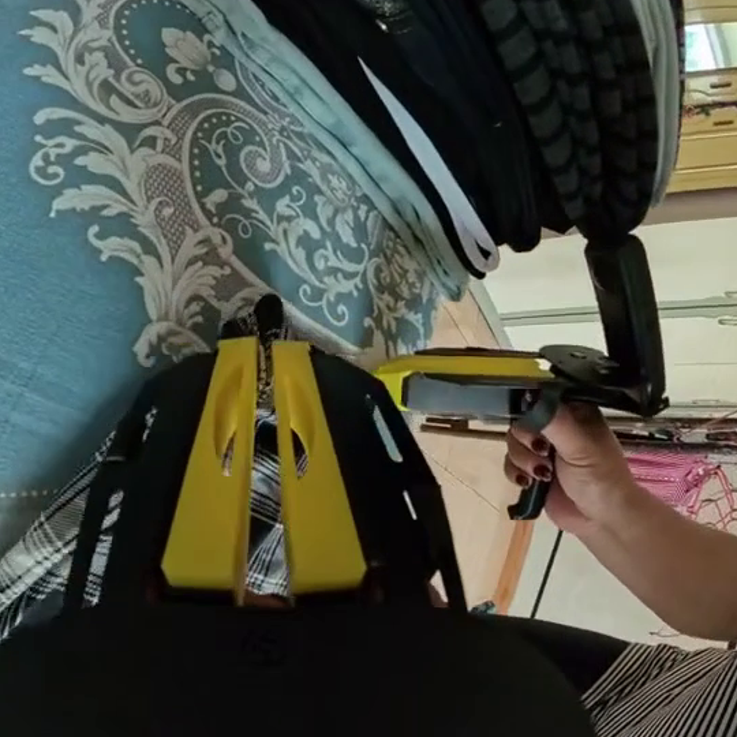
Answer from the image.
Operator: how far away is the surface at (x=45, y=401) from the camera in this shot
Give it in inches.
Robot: From where the picture was taken, the surface at (x=45, y=401) is about 5.1 in away.
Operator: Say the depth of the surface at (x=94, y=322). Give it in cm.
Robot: In this image, the depth of the surface at (x=94, y=322) is roughly 14.8 cm.
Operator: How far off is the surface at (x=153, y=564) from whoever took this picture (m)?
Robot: Along the camera's viewing axis, the surface at (x=153, y=564) is 0.057 m out.
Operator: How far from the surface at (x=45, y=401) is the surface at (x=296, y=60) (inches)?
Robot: The distance from the surface at (x=296, y=60) to the surface at (x=45, y=401) is 10.6 in.
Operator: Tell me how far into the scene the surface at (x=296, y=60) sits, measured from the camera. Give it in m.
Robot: From where the picture was taken, the surface at (x=296, y=60) is about 0.214 m away.
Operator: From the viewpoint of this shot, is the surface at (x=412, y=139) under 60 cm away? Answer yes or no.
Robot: Yes.
